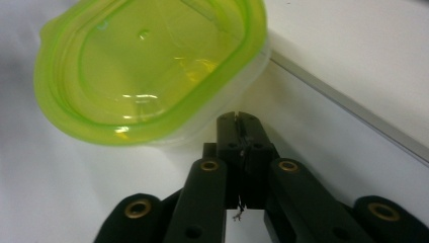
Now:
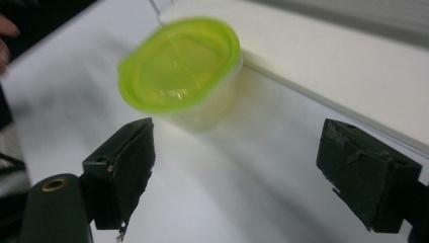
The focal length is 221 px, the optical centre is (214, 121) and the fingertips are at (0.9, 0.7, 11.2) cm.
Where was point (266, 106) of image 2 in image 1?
[288, 123]
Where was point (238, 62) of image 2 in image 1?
[262, 53]
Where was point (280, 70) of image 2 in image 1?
[318, 68]
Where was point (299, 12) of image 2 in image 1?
out of view
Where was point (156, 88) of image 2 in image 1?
[113, 90]
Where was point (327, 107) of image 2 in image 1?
[384, 137]
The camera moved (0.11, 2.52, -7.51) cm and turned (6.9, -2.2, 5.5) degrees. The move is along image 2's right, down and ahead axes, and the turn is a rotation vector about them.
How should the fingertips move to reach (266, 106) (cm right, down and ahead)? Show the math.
Same point in image 1: (288, 123)
Lens distortion: small
With the camera's turn undone = (288, 123) rotated by (-6.9, 2.2, -5.5) degrees = (299, 142)
Disparity in y = 142 − 106 = 36 px
Pixels from centre = 142 − 121 = 21 px
Depth = (focal length × move down − pixels from centre × move ahead) / disparity = (221 × 2.52 − 21 × (-7.51)) / 36 = (556.92 − (-157.71)) / 36 = 714.63 / 36 = 19.9 cm
Right of the camera = (x − centre x) × depth / focal length = (266 − 214) × 19.9 / 221 = 4.7 cm
Down from the camera = (y − centre y) × depth / focal length = (106 − 121) × 19.9 / 221 = -1.4 cm
Offset = (right, down, depth) − fingertips = (4.7, -1.4, 19.9) − (0.9, 0.7, 11.2) = (3.8, -2.1, 8.7) cm
Between the fingers? no
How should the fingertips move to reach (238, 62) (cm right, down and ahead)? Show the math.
Same point in image 1: (262, 53)
Lens distortion: small
With the camera's turn undone = (262, 53) rotated by (-6.9, 2.2, -5.5) degrees = (264, 76)
Disparity in x = 264 − 238 = 26 px
Pixels from centre = 264 − 214 = 50 px
Depth = (focal length × move right − pixels from centre × move ahead) / disparity = (221 × 0.11 − 50 × (-7.51)) / 26 = (24.31 − (-375.5)) / 26 = 399.81 / 26 = 15.4 cm
Right of the camera = (x − centre x) × depth / focal length = (238 − 214) × 15.4 / 221 = 1.7 cm
Down from the camera = (y − centre y) × depth / focal length = (62 − 121) × 15.4 / 221 = -4.1 cm
Offset = (right, down, depth) − fingertips = (1.7, -4.1, 15.4) − (0.9, 0.7, 11.2) = (0.8, -4.8, 4.2) cm
Between the fingers? no
